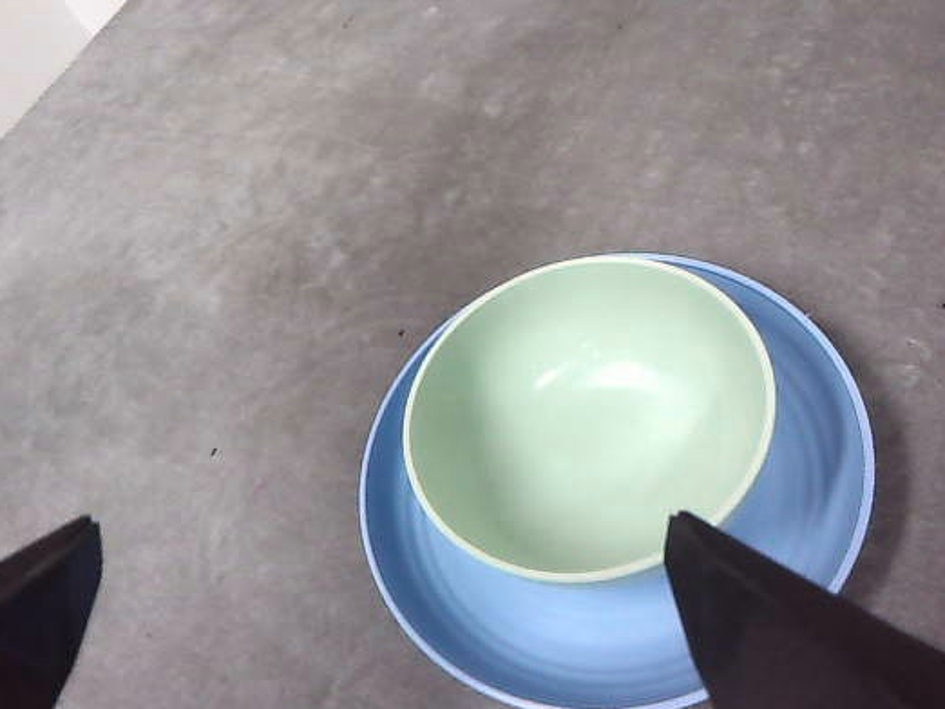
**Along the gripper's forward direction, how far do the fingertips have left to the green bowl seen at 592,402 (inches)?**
Around 9.0 in to go.

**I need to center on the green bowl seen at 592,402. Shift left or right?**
Hmm, right.

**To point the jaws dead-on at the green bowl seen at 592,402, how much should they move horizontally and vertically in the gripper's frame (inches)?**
Move the gripper 3.7 in to the right and 3.3 in down.

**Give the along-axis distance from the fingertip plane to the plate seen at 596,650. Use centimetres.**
It's 14.0 cm.

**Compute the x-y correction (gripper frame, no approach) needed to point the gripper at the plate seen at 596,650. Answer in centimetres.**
The alignment correction needed for the plate seen at 596,650 in the tool frame is 7.9 cm to the right and 14.6 cm down.

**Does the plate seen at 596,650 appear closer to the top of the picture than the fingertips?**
No.

